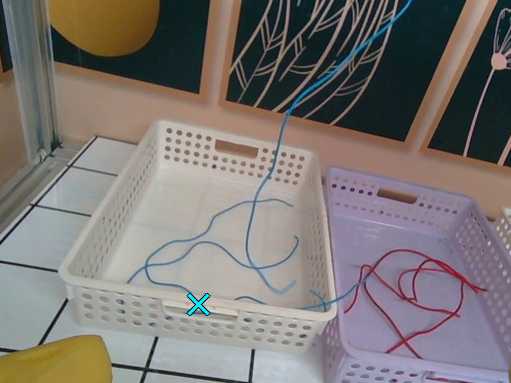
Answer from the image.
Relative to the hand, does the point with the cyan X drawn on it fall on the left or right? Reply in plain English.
Left.
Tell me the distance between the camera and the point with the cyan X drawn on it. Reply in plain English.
Somewhere near 36.5 centimeters.
